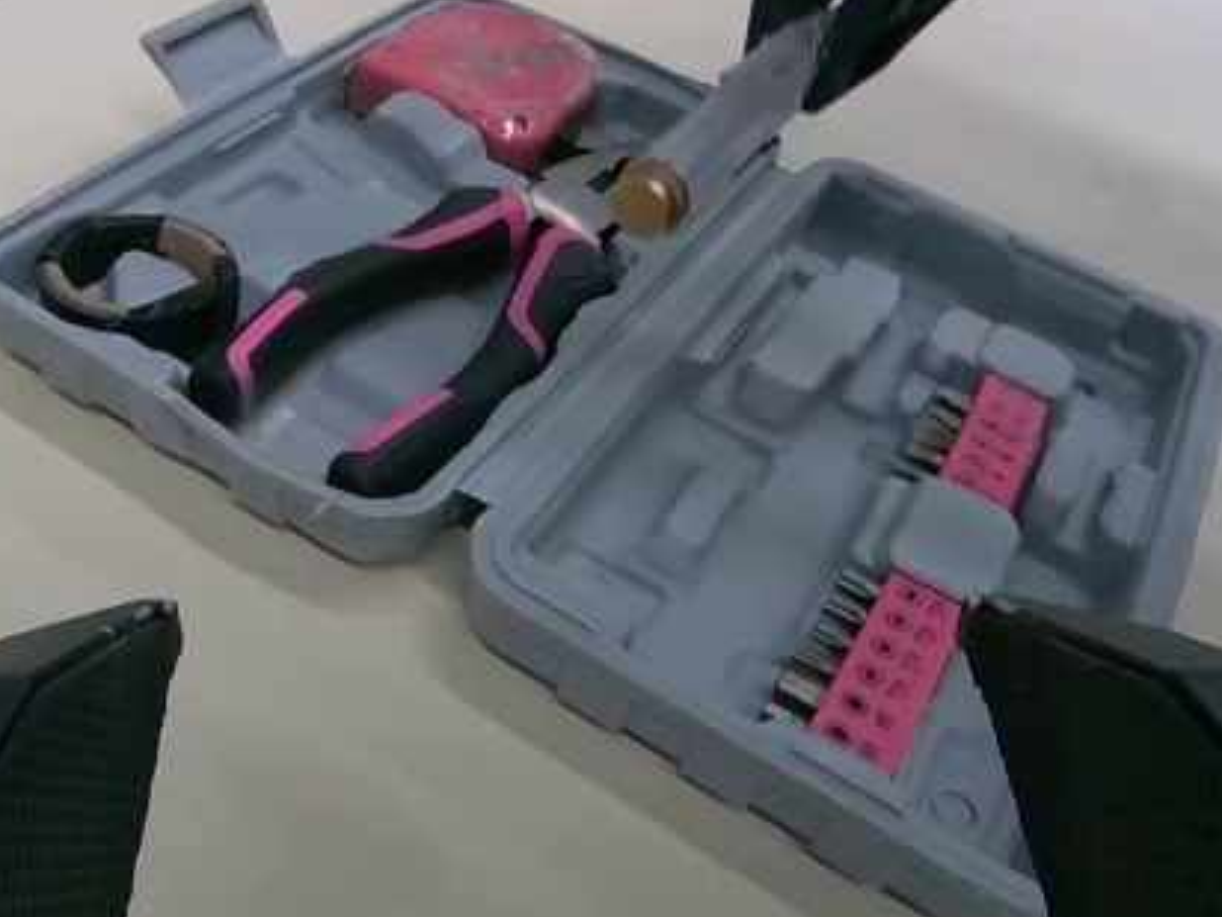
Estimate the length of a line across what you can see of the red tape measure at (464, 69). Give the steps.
Actual size ~ 6.1 cm
Opposite edges: (381, 39), (587, 115)
Size in the image = sqrt((587 - 381)**2 + (115 - 39)**2) = 220 px
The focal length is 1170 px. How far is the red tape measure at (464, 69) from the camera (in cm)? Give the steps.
Distance from the camera = focal length * actual size / size in the image = 1170 * 6.1 / 220 = 32.4 cm
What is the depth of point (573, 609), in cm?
19.9
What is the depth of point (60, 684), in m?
0.077
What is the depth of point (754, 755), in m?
0.185
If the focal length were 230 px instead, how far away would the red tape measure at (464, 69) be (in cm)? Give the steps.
Distance from the camera = focal length * actual size / size in the image = 230 * 6.1 / 220 = 6.4 cm
